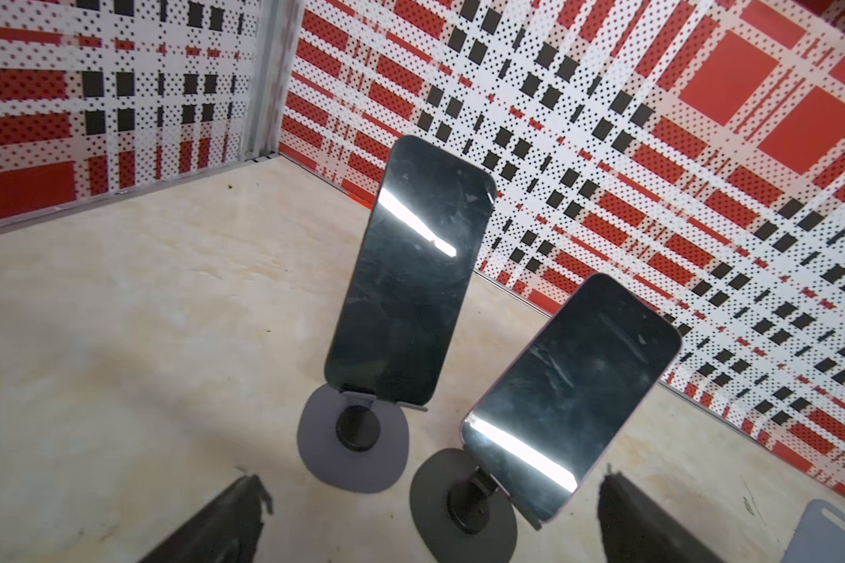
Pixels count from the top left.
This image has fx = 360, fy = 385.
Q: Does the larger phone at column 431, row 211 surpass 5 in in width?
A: No
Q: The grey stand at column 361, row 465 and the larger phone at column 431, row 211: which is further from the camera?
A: The farther one is the grey stand.
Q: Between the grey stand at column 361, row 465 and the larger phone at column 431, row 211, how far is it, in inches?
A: About 6.6 in apart.
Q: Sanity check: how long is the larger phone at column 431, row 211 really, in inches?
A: Maybe 5.7 in.
